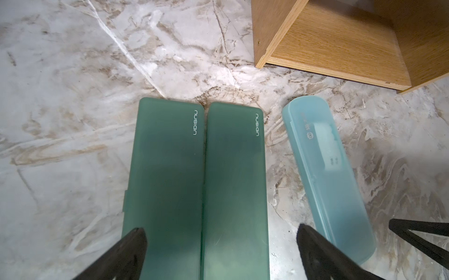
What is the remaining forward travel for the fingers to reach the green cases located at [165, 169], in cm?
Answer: 6
